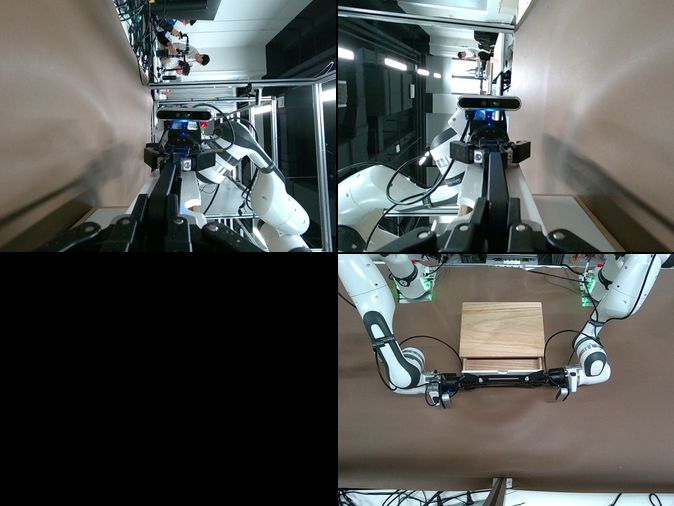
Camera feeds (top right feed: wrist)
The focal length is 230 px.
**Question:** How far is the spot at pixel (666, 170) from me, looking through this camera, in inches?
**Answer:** Its depth is about 8.5 inches.

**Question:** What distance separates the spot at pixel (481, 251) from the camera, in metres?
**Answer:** About 0.128 metres.

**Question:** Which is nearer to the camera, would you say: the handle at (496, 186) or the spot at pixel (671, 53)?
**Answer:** the handle at (496, 186)

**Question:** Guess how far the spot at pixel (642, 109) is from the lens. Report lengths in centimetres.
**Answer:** That's 25.5 centimetres.

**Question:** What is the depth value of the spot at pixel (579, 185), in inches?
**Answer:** Roughly 16.1 inches from the viewpoint.

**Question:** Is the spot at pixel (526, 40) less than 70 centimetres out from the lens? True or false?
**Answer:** false

